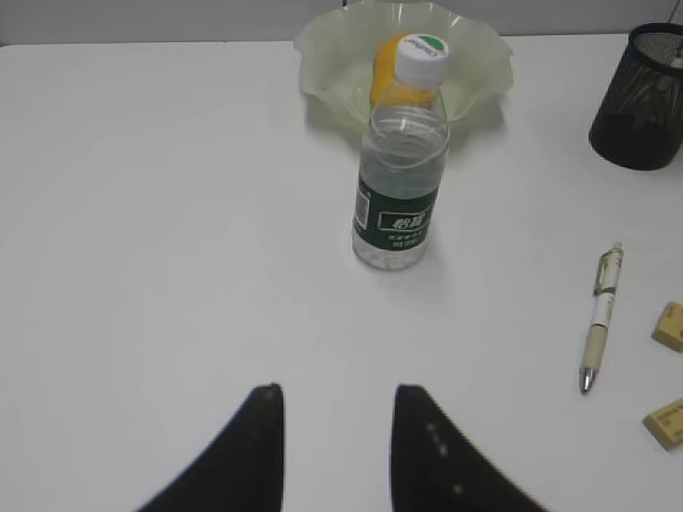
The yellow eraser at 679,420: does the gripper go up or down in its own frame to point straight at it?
down
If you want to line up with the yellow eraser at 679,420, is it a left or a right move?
right
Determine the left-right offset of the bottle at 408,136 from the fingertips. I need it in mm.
48 to the right
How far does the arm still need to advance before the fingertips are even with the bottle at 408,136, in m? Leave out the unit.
0.272
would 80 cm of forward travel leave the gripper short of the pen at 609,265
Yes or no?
no
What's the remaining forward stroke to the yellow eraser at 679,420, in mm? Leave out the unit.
208
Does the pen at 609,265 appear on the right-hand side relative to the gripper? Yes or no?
yes
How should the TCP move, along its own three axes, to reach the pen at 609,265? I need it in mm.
209 to the right, 83 down, 322 forward
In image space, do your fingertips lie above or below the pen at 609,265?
below
